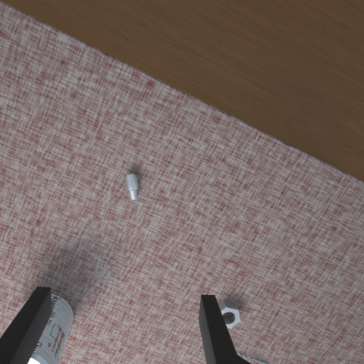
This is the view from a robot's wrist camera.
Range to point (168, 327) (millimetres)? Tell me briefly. Looking through the camera, point (168, 327) is about 465 mm away.
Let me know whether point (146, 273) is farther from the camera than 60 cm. no
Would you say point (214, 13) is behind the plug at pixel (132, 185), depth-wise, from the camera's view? yes
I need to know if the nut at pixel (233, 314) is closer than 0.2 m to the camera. no
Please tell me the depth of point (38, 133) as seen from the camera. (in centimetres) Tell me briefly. Relative to the camera, point (38, 133) sits at a depth of 37.0 cm.
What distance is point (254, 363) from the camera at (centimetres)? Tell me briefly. Point (254, 363) sits 49.8 cm from the camera.
